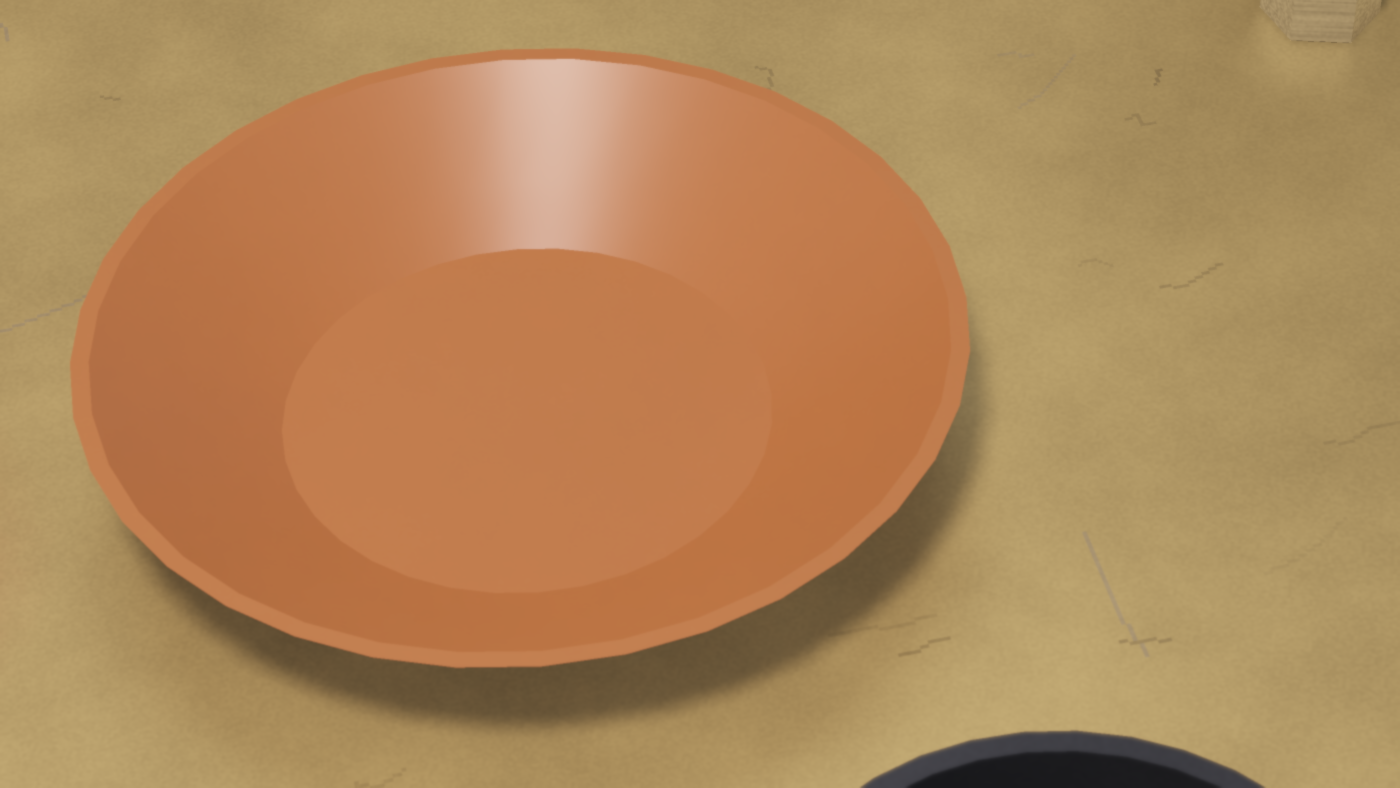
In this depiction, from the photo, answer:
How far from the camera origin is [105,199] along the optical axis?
63.3 centimetres

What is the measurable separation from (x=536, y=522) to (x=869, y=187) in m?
0.083

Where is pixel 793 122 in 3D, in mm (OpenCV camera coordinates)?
(16, -47, 609)

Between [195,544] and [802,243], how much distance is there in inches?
4.74

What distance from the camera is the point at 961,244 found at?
2.028 feet

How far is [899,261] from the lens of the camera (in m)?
0.587

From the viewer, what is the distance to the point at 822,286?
59.4 centimetres

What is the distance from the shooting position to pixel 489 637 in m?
0.532

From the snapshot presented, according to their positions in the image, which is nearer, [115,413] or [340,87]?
[115,413]

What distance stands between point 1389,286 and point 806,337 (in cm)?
10.2

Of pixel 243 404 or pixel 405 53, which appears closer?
pixel 243 404

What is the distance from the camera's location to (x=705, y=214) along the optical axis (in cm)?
61.0

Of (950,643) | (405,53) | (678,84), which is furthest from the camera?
(405,53)

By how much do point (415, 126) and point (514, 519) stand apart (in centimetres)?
8.6

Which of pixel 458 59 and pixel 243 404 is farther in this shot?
pixel 458 59

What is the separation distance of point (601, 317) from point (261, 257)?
0.192 feet

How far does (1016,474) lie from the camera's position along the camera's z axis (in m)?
0.578

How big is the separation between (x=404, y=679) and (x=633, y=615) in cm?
3.9

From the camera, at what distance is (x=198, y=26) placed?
2.191 ft

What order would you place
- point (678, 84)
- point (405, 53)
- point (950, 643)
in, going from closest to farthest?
point (950, 643) < point (678, 84) < point (405, 53)

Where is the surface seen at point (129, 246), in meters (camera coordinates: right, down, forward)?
(-0.095, -0.025, 0.589)

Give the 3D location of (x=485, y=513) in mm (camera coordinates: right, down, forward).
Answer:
(-34, 19, 569)

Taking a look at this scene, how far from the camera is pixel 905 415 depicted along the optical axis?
0.561 m
